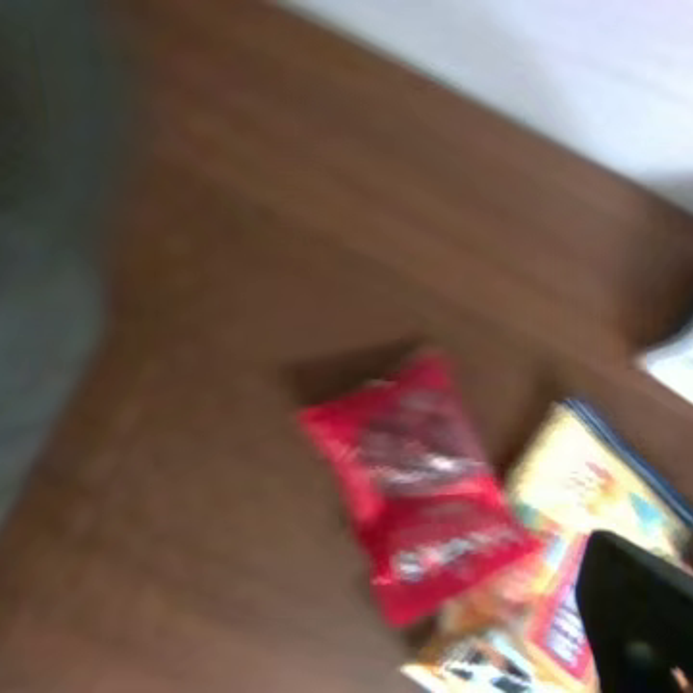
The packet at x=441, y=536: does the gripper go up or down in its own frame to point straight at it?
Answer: down
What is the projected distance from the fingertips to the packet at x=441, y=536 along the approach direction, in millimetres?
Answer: 238 millimetres
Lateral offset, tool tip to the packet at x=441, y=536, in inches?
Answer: 4.2 inches to the right
